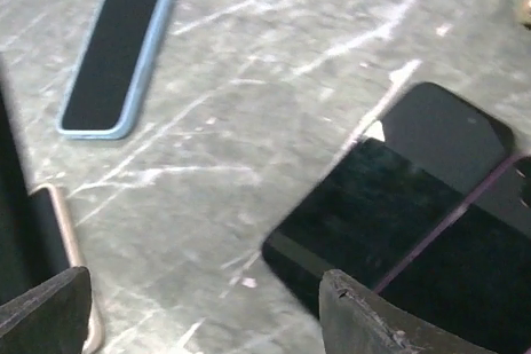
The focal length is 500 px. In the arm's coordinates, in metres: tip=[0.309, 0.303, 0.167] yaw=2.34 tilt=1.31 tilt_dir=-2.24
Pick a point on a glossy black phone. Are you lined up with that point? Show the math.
Glossy black phone: at (402, 180)
Going straight down, the gripper lands at: (338, 351)
Offset right in the picture ≈ 0.048 m
Offset up in the picture ≈ 0.091 m
Picture right, in the arm's axes = (cos(yaw), sin(yaw)) = (cos(2.34), sin(2.34)) = (-0.696, 0.718)
Picture up, in the arm's axes = (-sin(yaw), cos(yaw)) = (-0.718, -0.696)
Move = offset right * picture right + offset up * picture up = 0.048 * (-0.696, 0.718) + 0.091 * (-0.718, -0.696) = (-0.099, -0.029) m
Target = tip + move = (0.309, 0.303) + (-0.099, -0.029) = (0.210, 0.274) m
Length of the move = sqrt((-0.099)^2 + (-0.029)^2) = 0.103 m
Lined up (within 0.02 m)? 0.103 >= 0.02, so no
